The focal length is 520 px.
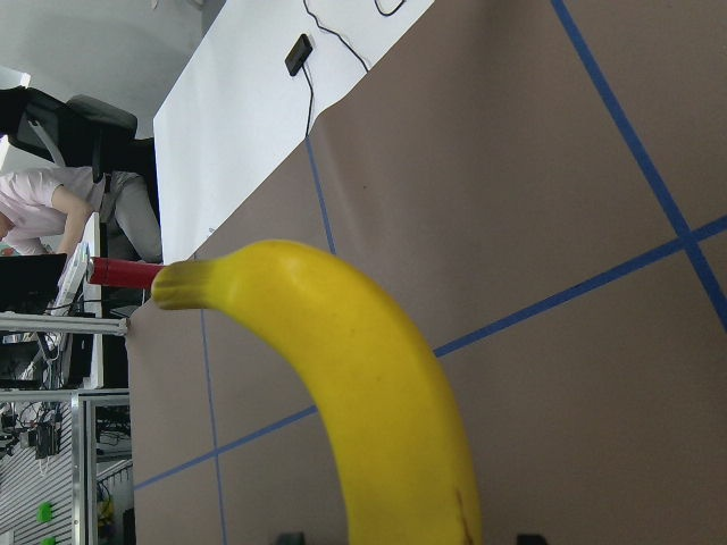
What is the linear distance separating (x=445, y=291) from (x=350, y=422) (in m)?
0.447

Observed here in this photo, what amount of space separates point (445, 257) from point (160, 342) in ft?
2.627

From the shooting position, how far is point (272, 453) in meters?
0.796

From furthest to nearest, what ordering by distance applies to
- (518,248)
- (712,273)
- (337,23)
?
(337,23)
(518,248)
(712,273)

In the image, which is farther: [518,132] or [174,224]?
[174,224]

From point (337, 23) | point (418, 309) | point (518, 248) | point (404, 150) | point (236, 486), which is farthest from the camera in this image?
point (337, 23)

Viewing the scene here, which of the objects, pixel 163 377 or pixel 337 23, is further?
pixel 163 377

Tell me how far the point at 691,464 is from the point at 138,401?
1135 millimetres

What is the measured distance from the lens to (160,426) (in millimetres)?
1107

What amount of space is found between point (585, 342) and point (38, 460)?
6.647ft

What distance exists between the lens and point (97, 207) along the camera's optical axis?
2.360 m

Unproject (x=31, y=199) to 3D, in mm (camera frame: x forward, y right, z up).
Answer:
(2220, -1413, 304)

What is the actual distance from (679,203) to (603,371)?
151 millimetres

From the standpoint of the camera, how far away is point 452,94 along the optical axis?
23.95 inches

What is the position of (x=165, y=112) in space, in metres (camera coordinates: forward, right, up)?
(1.586, -0.601, 0.478)

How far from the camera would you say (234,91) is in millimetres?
1260

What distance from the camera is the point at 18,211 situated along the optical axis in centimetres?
225.2

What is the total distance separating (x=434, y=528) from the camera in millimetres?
138

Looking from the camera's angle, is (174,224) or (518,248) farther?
(174,224)

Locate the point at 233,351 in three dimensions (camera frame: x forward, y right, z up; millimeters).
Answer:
(917, -228, -141)

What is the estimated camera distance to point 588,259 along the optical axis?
0.470 meters

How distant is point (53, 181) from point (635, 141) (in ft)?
7.867

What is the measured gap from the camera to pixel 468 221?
572mm
